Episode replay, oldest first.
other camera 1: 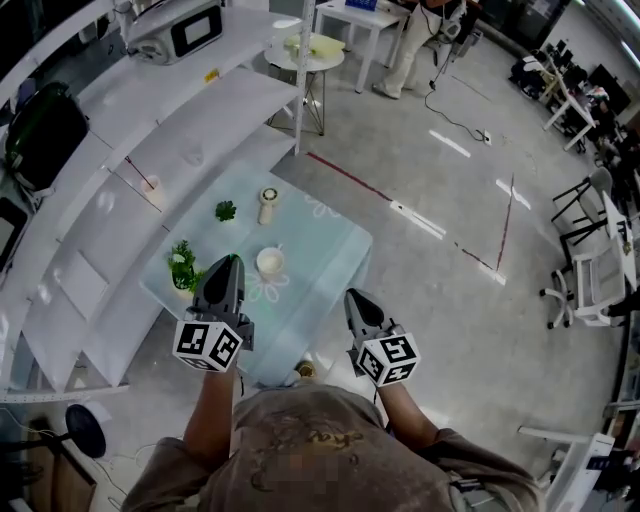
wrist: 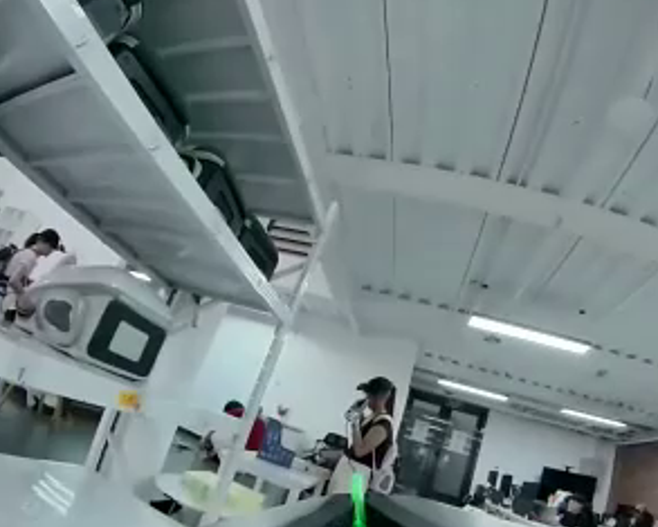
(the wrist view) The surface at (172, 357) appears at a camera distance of 1.34m.
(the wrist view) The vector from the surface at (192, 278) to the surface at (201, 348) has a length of 0.39m.
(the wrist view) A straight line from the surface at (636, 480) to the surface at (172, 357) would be 7.17m long.
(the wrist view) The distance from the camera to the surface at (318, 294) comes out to 4.47m.
